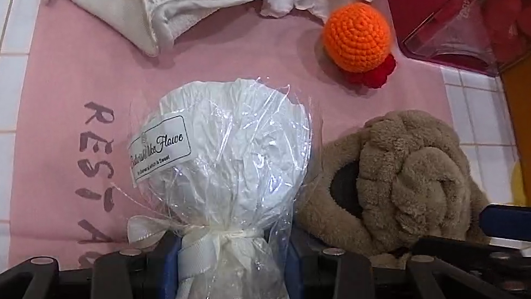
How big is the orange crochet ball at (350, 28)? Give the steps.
True span ≈ 4.1 cm
Edge pixels: (336, 9), (378, 65)
Apparent span = √((378 - 336)² + (65 - 9)²) = 70 px
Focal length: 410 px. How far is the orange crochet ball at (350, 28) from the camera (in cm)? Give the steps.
Depth = focal length × true span / apparent span = 410 × 4.1 / 70 = 24.0 cm
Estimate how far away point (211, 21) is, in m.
0.247
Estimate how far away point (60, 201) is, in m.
0.191
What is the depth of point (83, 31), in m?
0.224
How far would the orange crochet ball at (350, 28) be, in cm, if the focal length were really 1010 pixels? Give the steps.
Depth = focal length × true span / apparent span = 1010 × 4.1 / 70 = 59.2 cm
